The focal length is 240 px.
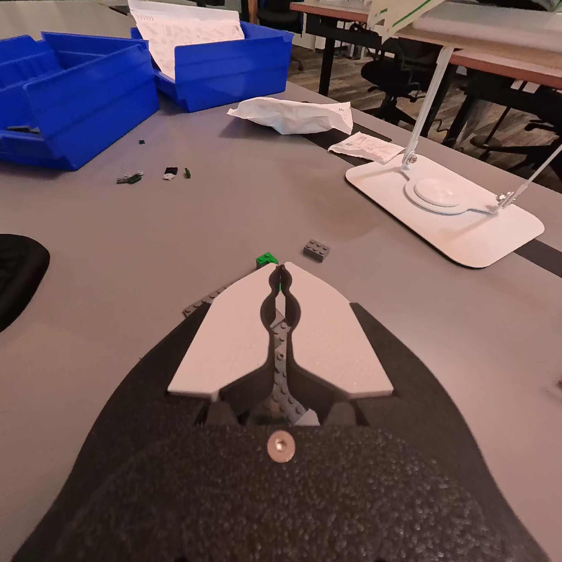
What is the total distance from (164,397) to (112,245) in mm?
258

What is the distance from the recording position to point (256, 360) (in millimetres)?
72

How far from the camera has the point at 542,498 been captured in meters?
0.14

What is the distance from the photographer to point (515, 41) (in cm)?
19.5

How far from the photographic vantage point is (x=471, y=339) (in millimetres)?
204

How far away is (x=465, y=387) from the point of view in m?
0.18

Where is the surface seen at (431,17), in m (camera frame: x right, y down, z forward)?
(0.140, -0.245, 0.219)

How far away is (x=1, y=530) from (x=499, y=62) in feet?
5.96

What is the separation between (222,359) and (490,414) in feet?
0.68

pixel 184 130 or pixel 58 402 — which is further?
pixel 184 130

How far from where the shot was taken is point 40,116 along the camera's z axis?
28.0cm

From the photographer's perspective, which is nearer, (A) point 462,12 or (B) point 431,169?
(A) point 462,12

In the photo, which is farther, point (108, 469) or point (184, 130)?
point (184, 130)

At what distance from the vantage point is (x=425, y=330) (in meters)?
0.21

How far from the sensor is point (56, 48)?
17.84 inches

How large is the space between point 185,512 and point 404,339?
20.3 cm

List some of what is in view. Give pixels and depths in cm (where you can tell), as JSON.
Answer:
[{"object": "grey studded plate", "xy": [281, 361]}, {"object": "bench", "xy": [152, 273], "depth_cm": 23.7}, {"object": "blue bins", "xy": [76, 91], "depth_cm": 31.5}, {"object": "bright green brick", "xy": [267, 259]}, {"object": "dark grey brick", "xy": [316, 250], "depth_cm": 25.0}]

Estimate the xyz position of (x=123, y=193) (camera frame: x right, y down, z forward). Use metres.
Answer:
(-0.211, -0.117, 0.315)
